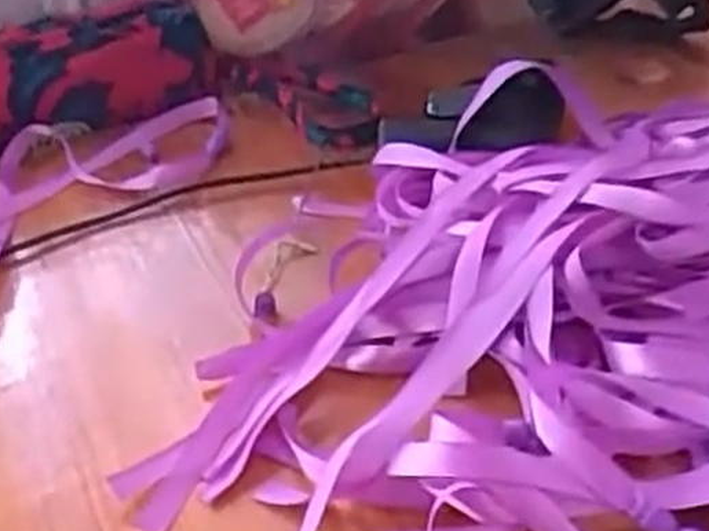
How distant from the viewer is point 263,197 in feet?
1.636

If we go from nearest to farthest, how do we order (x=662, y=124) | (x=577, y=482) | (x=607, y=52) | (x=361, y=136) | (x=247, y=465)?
(x=577, y=482) → (x=247, y=465) → (x=662, y=124) → (x=361, y=136) → (x=607, y=52)

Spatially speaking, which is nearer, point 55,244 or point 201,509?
point 201,509

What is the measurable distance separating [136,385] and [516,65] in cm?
21.0

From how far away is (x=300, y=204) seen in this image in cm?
48.4

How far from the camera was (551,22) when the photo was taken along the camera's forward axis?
2.110ft

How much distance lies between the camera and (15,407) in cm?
39.1

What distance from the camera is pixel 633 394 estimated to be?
1.074 ft

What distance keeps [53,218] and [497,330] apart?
0.824 feet

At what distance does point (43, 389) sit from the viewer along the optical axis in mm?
394

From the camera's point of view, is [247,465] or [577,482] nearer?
[577,482]

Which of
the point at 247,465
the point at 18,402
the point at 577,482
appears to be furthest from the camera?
the point at 18,402

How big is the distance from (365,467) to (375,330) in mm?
69

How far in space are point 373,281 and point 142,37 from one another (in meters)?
0.271

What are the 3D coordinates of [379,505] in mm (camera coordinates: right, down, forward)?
(7, 71, 321)

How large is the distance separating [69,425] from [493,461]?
15.7cm

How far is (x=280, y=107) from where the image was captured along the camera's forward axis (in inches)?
22.95

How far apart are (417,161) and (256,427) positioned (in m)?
0.136

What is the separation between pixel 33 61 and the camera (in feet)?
1.845

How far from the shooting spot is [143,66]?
59.2cm

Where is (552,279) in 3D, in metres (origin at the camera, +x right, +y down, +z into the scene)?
(0.066, 0.005, 0.366)

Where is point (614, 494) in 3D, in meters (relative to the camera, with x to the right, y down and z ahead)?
(0.071, 0.063, 0.300)

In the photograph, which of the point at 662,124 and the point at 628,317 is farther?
the point at 662,124
